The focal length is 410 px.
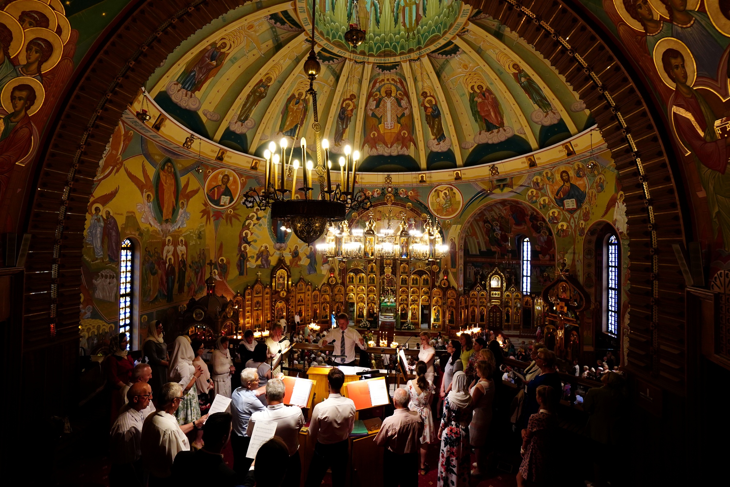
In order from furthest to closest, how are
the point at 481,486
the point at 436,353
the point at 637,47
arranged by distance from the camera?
1. the point at 436,353
2. the point at 481,486
3. the point at 637,47

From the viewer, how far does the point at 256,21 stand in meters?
11.3

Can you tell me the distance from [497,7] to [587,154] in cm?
905

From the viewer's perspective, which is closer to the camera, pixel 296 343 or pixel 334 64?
pixel 296 343

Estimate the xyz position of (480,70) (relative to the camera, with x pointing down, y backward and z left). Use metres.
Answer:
(-5.66, -13.55, -3.78)

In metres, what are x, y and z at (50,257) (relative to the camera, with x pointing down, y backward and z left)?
(0.17, -5.10, 3.87)

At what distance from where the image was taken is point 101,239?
979 cm

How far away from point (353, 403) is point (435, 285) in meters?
13.7

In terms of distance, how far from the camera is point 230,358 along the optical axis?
7.58m

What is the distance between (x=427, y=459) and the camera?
633 cm

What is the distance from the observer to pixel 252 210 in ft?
52.7

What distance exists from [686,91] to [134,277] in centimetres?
1221

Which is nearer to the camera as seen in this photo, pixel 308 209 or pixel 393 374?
pixel 308 209

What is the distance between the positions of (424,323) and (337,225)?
6295mm

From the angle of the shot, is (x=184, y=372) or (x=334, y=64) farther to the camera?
(x=334, y=64)

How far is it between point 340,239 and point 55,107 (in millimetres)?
11106

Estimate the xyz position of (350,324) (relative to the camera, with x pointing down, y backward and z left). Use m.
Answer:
(3.67, -18.73, 0.65)

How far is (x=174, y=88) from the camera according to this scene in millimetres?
11438

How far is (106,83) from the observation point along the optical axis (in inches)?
200

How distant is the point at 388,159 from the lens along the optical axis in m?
17.8

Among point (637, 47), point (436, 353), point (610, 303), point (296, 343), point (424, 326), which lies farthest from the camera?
point (424, 326)

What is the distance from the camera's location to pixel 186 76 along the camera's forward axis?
11461mm

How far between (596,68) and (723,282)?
2579 mm
